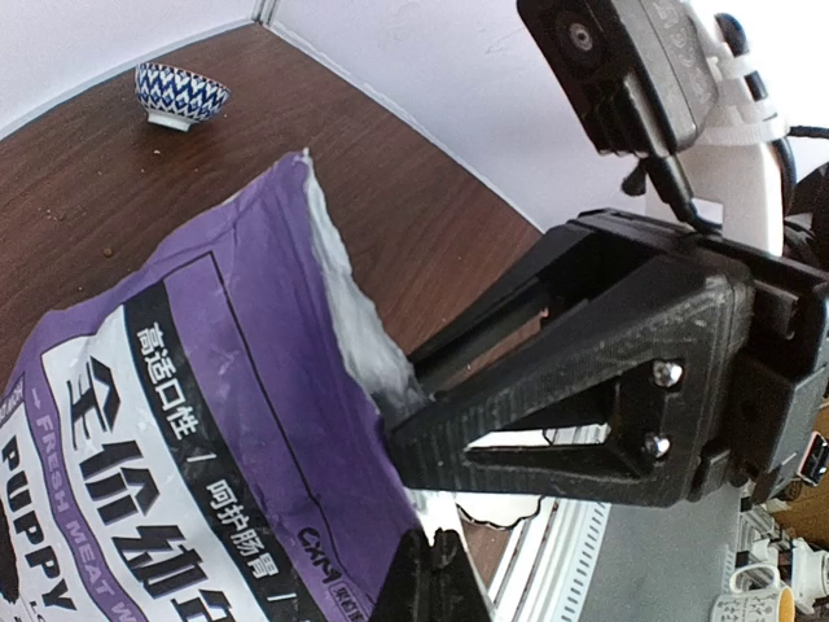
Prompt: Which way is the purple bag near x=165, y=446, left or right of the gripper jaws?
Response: left

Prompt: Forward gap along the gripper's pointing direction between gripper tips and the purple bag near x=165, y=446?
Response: 2.1 centimetres

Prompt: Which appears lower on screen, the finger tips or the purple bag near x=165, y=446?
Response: the finger tips

